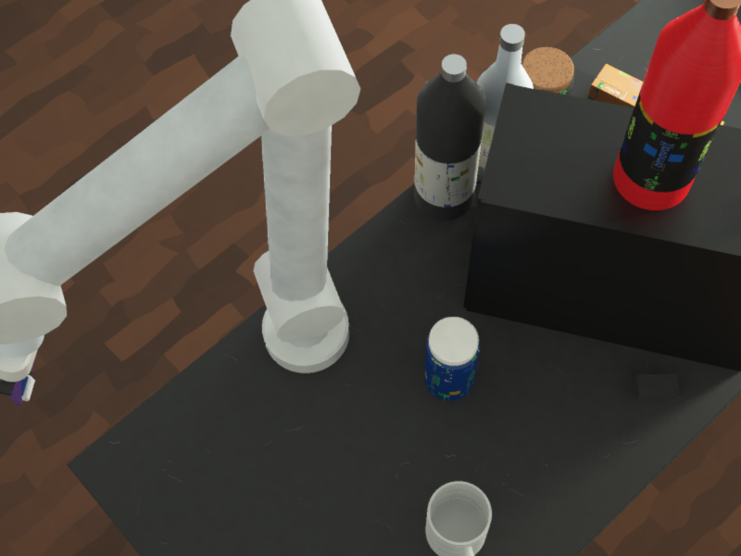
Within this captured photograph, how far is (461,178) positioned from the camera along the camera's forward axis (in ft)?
4.83

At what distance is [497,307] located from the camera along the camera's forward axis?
4.831ft

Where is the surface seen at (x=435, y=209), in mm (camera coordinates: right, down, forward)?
(93, -97, 1548)

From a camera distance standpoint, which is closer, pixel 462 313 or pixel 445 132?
pixel 445 132

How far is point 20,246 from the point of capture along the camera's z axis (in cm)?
102.5

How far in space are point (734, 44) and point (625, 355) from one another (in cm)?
57.3

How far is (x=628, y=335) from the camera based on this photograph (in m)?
1.45

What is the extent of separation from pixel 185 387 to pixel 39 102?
1264 mm

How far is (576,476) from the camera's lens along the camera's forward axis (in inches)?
55.23

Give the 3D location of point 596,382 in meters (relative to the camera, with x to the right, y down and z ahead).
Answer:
(0.303, 0.140, 1.458)

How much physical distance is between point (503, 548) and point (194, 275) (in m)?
1.12

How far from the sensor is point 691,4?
173.3cm

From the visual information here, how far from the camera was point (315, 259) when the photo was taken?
1.24m

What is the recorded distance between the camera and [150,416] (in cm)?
145.2

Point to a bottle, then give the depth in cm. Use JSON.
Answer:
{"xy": [680, 105], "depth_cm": 104.9}

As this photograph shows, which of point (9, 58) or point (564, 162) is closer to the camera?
point (564, 162)

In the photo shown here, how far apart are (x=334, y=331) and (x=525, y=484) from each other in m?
0.32

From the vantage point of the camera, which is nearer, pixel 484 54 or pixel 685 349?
pixel 685 349
